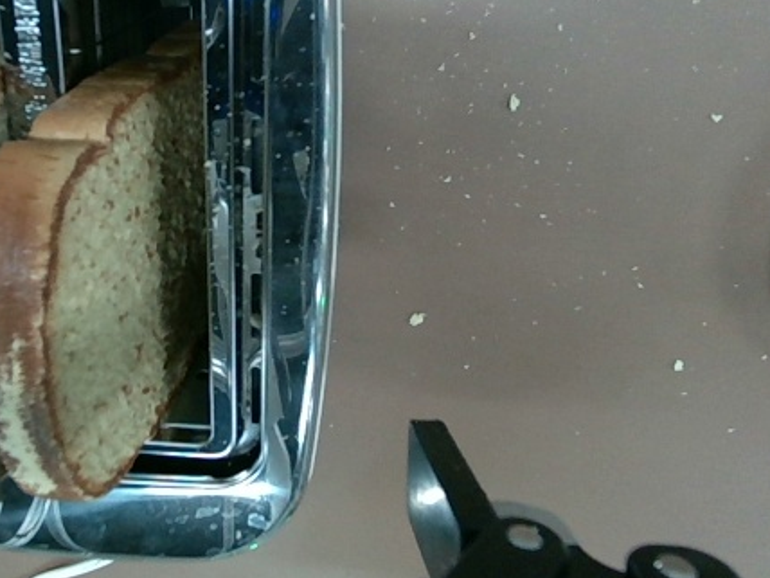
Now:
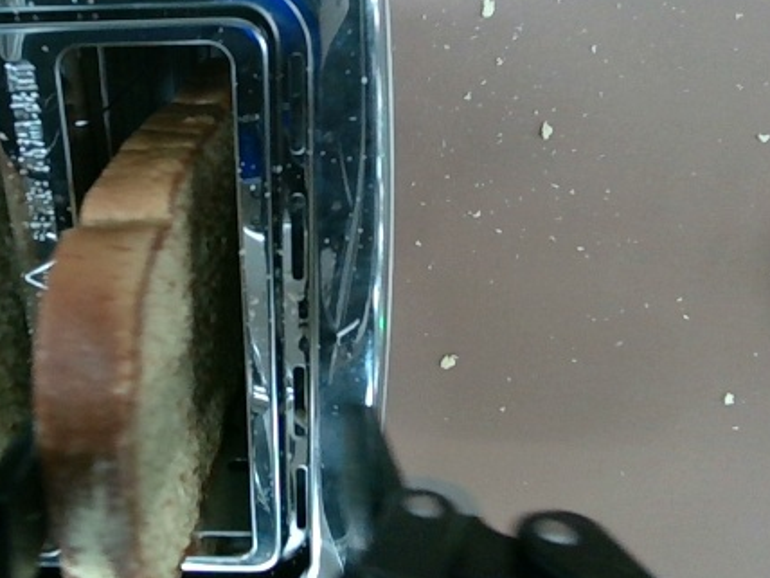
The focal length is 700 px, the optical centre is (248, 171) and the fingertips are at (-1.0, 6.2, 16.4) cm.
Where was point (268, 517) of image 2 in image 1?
[225, 409]
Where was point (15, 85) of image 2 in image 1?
[19, 11]
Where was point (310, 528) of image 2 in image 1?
[261, 420]
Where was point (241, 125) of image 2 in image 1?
[209, 52]
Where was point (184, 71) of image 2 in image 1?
[175, 28]
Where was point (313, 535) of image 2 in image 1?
[263, 426]
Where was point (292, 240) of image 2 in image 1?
[252, 158]
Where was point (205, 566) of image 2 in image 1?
[166, 451]
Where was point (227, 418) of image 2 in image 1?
[194, 352]
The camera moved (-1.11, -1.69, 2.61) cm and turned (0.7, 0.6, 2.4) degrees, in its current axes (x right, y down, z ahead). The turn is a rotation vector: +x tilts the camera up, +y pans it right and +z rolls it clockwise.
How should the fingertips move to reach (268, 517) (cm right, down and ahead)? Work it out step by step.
Match in image 1: (225, 409)
Lens distortion: small
Without the rotation = (225, 409) rotated by (-0.7, -0.6, -2.4) degrees = (228, 420)
Parallax in y = 420 - 517 = -97 px
Pixels from centre = 420 - 171 = 249 px
Depth = (focal length * move down - pixels from centre * move ahead) / parallax = (700 * (-1.69) - 249 * 2.61) / (-97) = (-1183 - 649.89) / (-97) = -1832.89 / (-97) = 18.9 cm
Right of the camera = (x - centre x) * depth / focal length = (268 - 248) * 18.9 / 700 = 0.5 cm
Down from the camera = (y - centre y) * depth / focal length = (517 - 171) * 18.9 / 700 = 9.3 cm
From the fingertips = (right, down, depth) - fingertips = (0.5, 9.3, 18.9) - (-1.0, 6.2, 16.4) = (1.5, 3.1, 2.5) cm
Between the fingers? no
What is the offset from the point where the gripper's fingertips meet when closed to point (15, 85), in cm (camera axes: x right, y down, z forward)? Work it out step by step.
Match in image 1: (19, 11)
Lens distortion: small
Without the rotation = (19, 11) rotated by (-0.7, -0.6, -2.4) degrees = (5, 29)
Parallax in y = 29 - 85 = -56 px
Pixels from centre = 29 - 171 = -142 px
Depth = (focal length * move down - pixels from centre * move ahead) / parallax = (700 * (-1.69) - (-142) * 2.61) / (-56) = (-1183 - (-370.62)) / (-56) = -812.38 / (-56) = 14.5 cm
Right of the camera = (x - centre x) * depth / focal length = (15 - 248) * 14.5 / 700 = -4.8 cm
Down from the camera = (y - centre y) * depth / focal length = (85 - 171) * 14.5 / 700 = -1.8 cm
From the fingertips = (right, down, depth) - fingertips = (-4.8, -1.8, 14.5) - (-1.0, 6.2, 16.4) = (-3.8, -8.0, -1.9) cm
Between the fingers? no
